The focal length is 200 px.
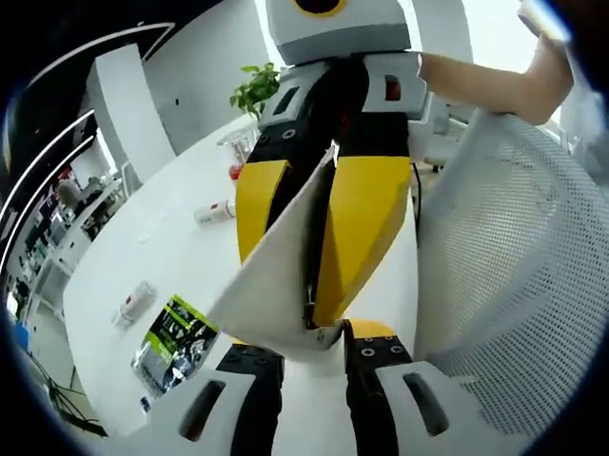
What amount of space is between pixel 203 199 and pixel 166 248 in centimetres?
16.4

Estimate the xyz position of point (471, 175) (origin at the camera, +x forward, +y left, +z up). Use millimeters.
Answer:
(165, -180, 60)

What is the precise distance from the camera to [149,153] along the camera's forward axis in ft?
6.315

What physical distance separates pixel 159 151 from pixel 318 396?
3086 mm

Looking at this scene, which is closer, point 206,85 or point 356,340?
point 356,340

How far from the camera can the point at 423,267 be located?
219 millimetres

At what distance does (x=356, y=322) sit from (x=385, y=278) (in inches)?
5.58

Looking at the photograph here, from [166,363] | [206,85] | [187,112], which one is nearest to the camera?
[166,363]

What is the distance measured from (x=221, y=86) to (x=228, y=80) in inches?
6.13

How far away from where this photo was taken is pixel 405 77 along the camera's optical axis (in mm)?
60

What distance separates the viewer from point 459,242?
0.169 meters

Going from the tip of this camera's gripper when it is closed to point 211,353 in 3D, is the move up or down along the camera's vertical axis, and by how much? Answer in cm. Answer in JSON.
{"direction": "down", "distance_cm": 10.0}

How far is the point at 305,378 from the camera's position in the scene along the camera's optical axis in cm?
15.8

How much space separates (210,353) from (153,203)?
61.1 cm

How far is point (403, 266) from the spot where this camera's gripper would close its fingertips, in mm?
159

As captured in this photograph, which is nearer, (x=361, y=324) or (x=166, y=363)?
(x=361, y=324)

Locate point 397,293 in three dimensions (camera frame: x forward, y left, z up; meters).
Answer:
(0.206, -0.100, -0.073)

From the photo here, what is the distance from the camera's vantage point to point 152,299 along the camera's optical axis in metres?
0.257

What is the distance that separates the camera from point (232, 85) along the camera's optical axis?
2019mm

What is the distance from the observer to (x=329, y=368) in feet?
0.535

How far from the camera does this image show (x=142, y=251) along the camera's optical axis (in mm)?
367

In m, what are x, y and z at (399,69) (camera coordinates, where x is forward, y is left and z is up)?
(0.064, -0.041, 0.072)

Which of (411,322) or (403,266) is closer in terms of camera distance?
(411,322)

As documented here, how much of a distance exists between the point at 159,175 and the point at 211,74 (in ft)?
7.196

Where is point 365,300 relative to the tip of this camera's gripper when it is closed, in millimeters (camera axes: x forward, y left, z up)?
(85, -65, -30)

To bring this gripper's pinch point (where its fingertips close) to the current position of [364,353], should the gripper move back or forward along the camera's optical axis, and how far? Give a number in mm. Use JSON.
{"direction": "back", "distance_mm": 55}

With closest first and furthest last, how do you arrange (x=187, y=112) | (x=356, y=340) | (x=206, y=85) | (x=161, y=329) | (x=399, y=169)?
1. (x=399, y=169)
2. (x=356, y=340)
3. (x=161, y=329)
4. (x=206, y=85)
5. (x=187, y=112)
